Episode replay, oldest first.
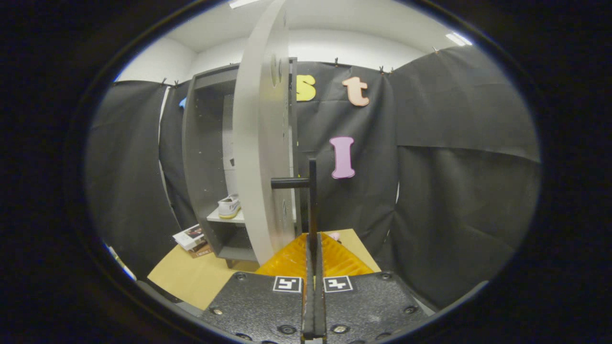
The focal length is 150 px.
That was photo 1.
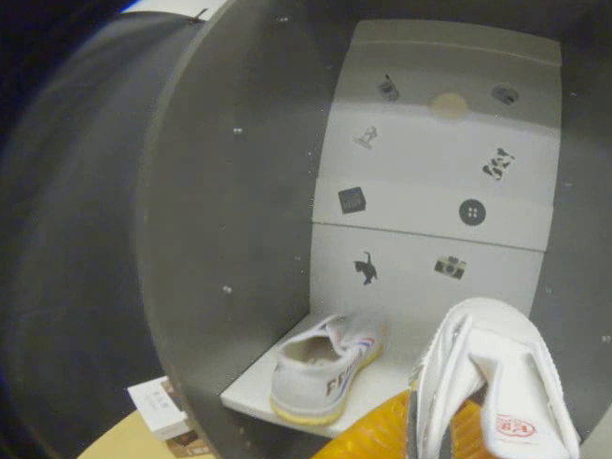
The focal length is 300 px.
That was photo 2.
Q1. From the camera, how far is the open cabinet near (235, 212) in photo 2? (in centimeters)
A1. 29.2

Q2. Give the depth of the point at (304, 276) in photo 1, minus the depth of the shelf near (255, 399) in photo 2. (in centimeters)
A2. -17.1

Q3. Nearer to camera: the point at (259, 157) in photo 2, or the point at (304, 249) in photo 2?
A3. point at (259, 157) in photo 2

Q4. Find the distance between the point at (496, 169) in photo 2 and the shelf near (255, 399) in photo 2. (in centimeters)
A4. 42.1

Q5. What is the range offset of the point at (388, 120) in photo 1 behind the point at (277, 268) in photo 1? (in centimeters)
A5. 61.1

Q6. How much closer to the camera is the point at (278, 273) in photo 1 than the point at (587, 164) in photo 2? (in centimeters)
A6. 14.7

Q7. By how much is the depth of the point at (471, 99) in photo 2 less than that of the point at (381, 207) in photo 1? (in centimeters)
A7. 37.8

